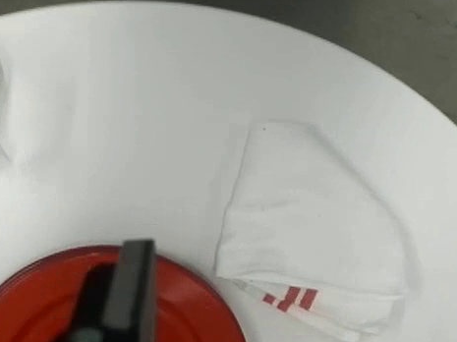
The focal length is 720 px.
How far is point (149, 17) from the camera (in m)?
0.626
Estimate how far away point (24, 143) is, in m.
0.625
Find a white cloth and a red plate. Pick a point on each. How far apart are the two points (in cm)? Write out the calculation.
White cloth: at (312, 246), depth ≈ 67.6 cm
Red plate: at (23, 316), depth ≈ 61.2 cm
Difference in the image plane ≈ 26.0 cm
Depth difference = 67.6 - 61.2 = 6.4 cm
Total distance = sqrt(difference in the image plane^2 + depth difference^2) = sqrt(26.0^2 + 6.4^2) = 26.8 cm
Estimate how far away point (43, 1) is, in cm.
134.6
